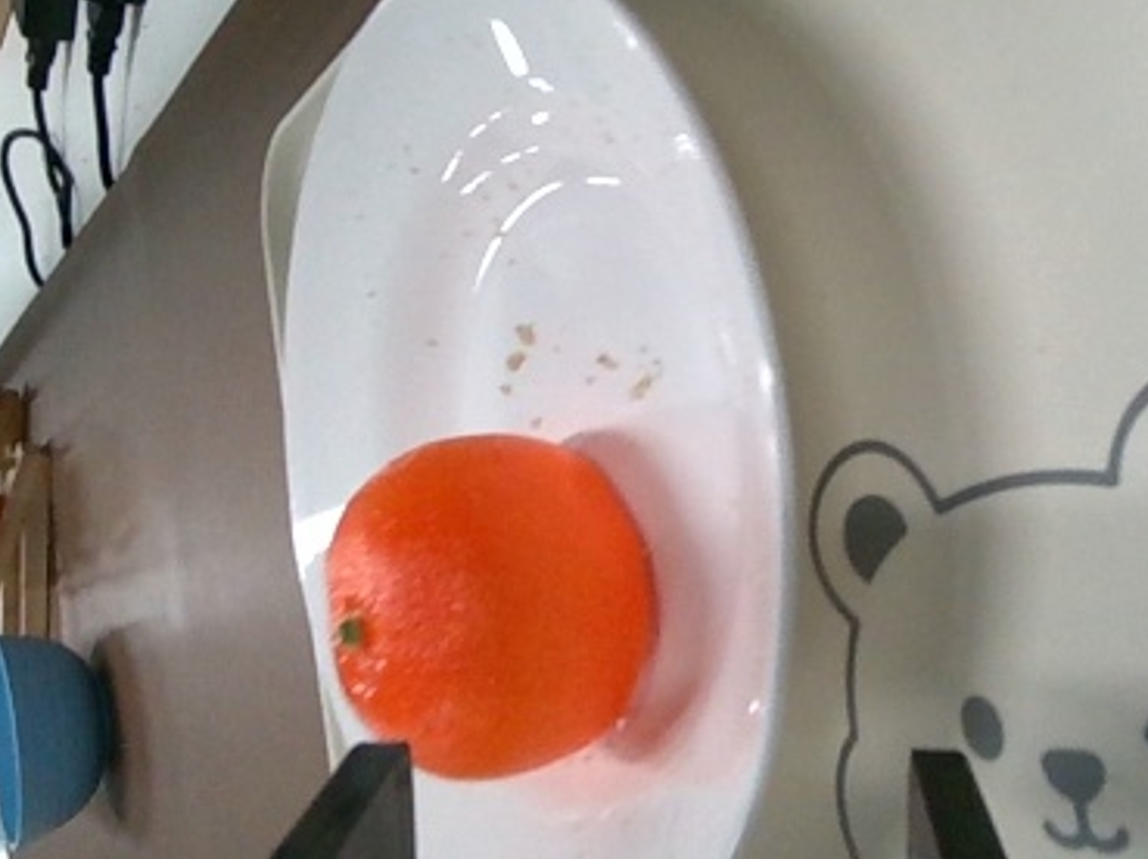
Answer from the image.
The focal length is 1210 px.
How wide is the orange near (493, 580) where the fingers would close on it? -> ~6.6 cm
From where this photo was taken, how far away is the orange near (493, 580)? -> ~24.0 cm
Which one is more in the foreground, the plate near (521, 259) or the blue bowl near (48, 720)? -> the plate
